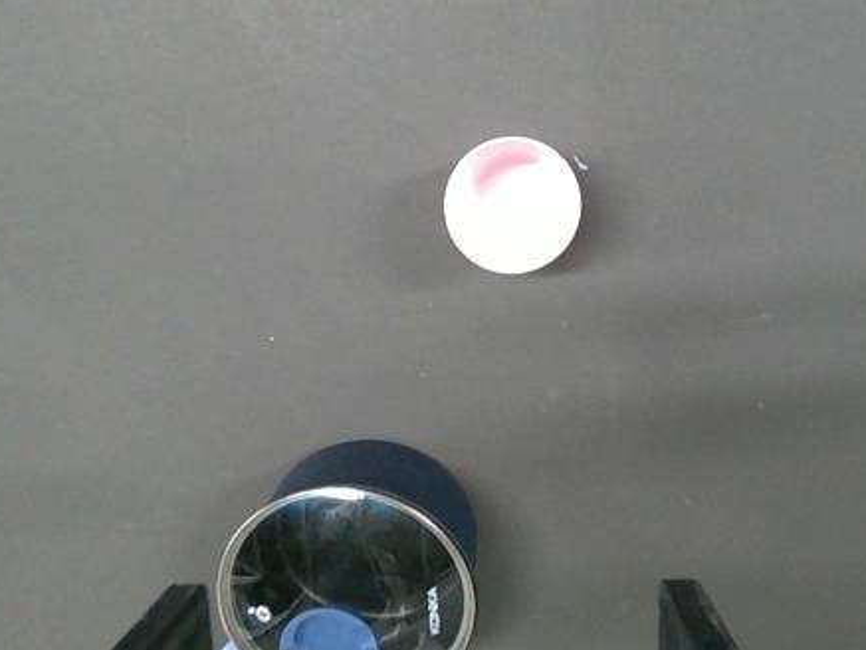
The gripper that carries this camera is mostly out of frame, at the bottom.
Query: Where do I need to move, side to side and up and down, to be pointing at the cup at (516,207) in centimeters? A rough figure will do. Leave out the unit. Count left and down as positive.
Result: -3, -12
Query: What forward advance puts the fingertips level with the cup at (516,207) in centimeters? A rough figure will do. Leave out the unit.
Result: 30
